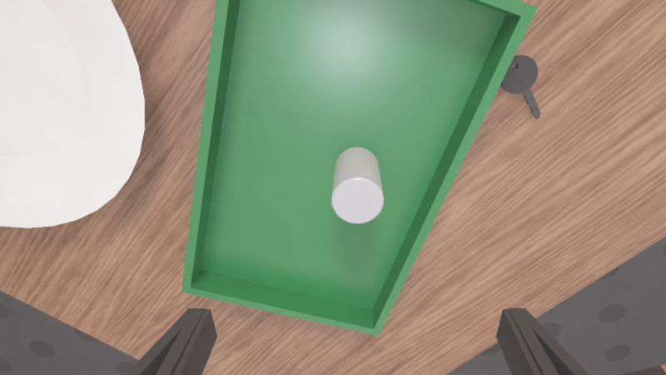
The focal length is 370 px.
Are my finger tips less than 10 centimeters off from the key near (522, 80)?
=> no
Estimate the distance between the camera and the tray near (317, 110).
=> Looks like 25.5 centimeters.
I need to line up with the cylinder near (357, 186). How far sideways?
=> 0.1 centimeters to the right, roughly.
